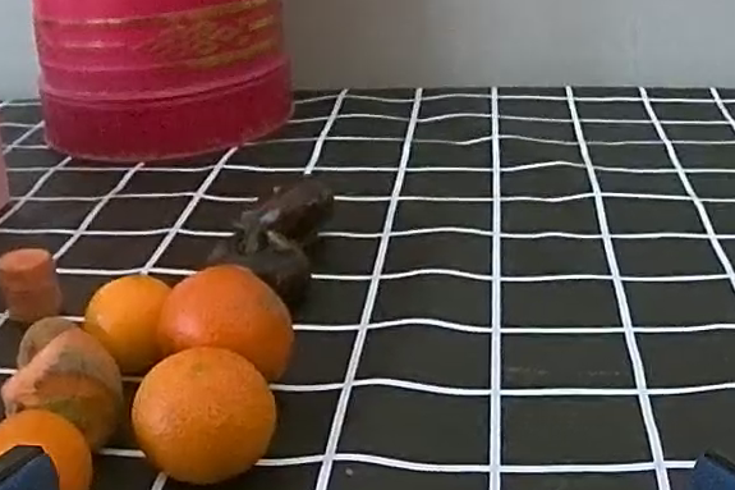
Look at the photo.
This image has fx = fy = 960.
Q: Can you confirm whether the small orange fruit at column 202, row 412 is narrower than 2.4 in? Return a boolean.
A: True
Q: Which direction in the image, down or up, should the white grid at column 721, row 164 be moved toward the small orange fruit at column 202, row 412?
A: Down.
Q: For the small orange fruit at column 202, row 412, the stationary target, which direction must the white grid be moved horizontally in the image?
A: Left.
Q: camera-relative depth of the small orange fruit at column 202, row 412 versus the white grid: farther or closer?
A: Closer.
